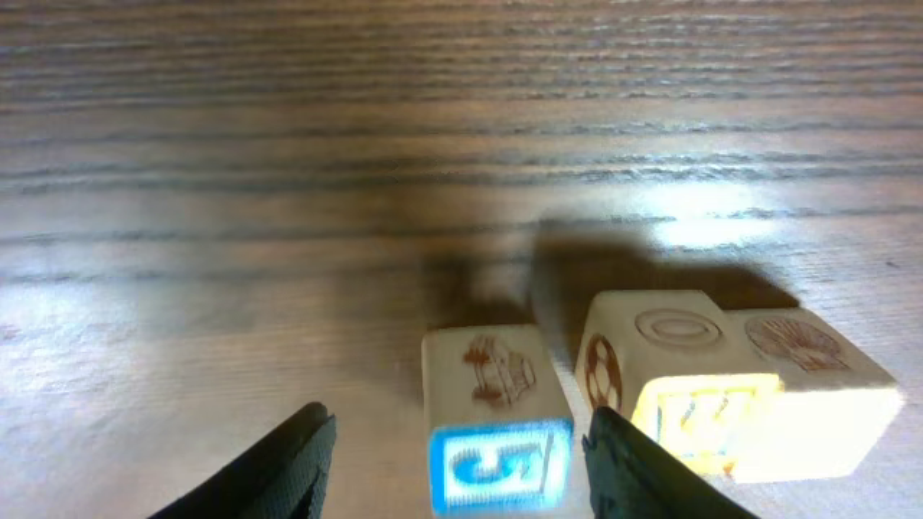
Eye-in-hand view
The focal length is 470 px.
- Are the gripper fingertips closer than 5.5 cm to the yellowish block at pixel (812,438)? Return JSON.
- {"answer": false}
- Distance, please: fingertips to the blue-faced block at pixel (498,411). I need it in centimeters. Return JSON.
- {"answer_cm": 1.0}
